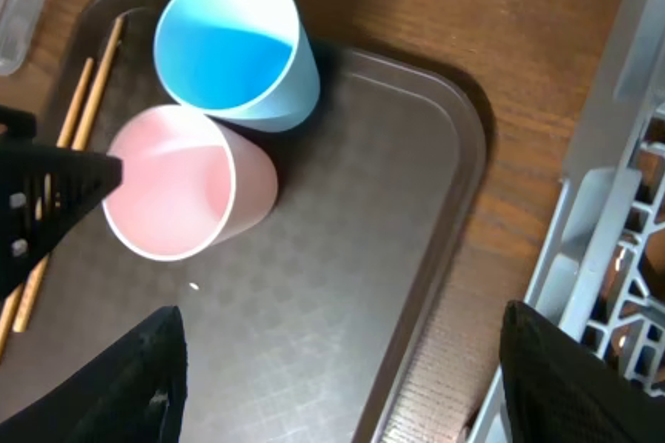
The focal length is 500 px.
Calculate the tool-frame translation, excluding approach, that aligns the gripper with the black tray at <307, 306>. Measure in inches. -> The gripper should go 1.0 in to the left and 5.5 in down.
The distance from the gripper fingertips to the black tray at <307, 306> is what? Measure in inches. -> approx 8.9 in
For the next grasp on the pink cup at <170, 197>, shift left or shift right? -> For the pink cup at <170, 197>, it's left.
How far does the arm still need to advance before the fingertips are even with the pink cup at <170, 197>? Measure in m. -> About 0.170 m along the axis.
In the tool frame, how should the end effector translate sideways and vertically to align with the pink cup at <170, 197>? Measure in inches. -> To center the pink cup at <170, 197> on the tool axis, the gripper moves 3.9 in to the left and 2.4 in down.
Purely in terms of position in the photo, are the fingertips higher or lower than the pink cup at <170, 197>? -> The fingertips are lower in the photo.
